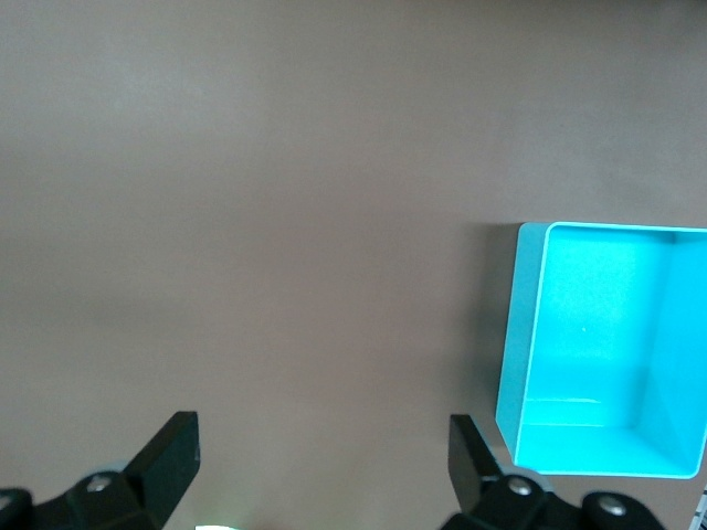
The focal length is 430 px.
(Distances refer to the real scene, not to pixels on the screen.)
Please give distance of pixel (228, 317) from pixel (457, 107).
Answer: Approx. 413 mm.
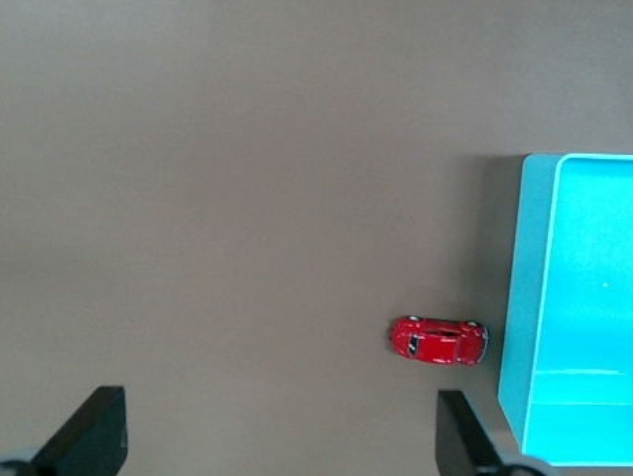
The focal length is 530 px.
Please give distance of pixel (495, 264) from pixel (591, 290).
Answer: Approx. 120 mm.
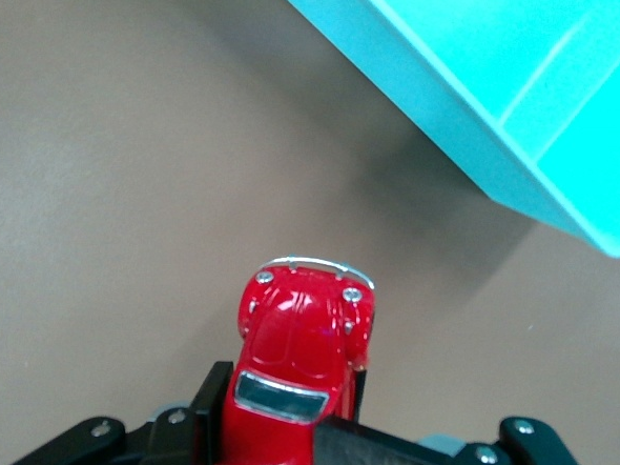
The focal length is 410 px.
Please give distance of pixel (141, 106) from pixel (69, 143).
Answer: Approx. 46 mm.
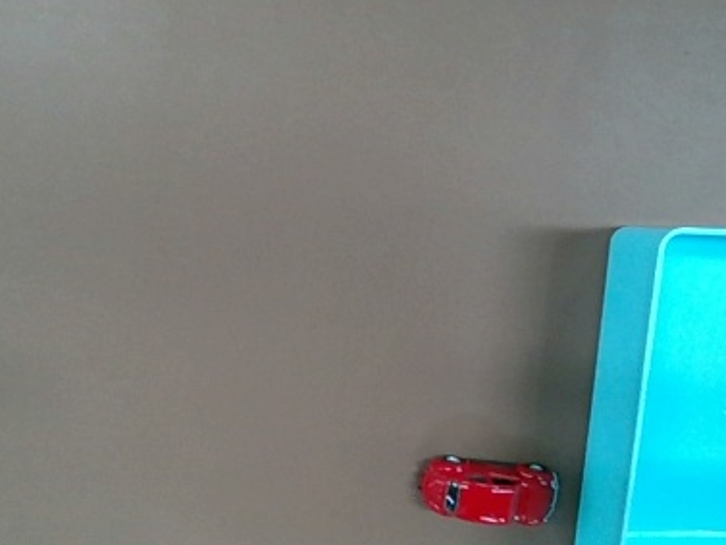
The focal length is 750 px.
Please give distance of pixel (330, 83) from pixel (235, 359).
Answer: Approx. 220 mm.
